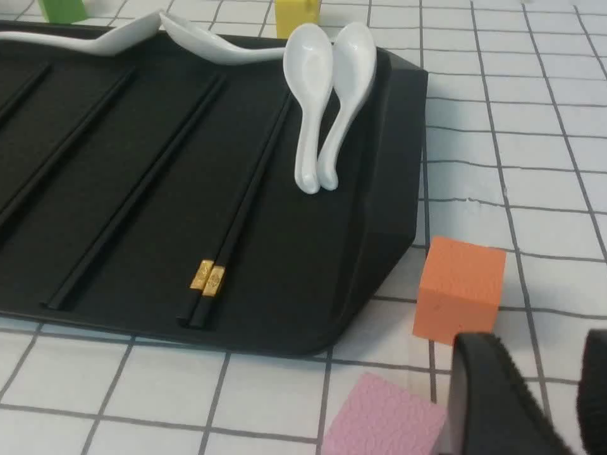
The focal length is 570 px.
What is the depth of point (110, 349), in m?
0.29
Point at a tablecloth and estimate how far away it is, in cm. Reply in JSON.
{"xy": [588, 157], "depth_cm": 39.2}
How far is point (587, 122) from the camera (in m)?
0.42
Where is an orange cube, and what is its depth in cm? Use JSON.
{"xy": [459, 287], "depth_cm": 26.2}
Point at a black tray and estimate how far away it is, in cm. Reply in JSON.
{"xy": [392, 190], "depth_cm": 32.8}
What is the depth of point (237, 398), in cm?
26.7
